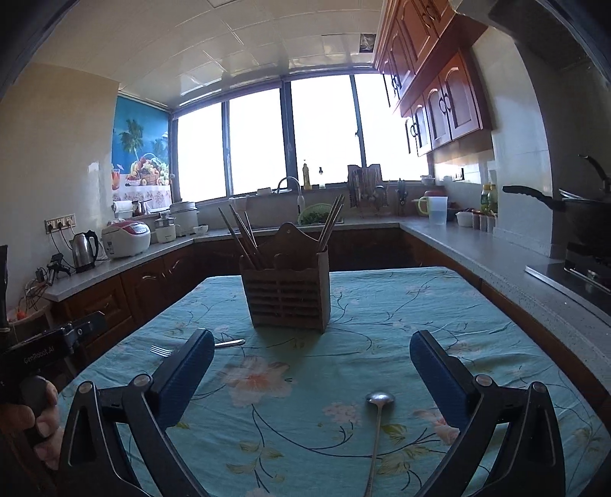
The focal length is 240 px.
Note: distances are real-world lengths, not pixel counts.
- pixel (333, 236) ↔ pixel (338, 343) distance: 113.9 cm
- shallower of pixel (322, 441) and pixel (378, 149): pixel (322, 441)
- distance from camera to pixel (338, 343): 36.2 cm
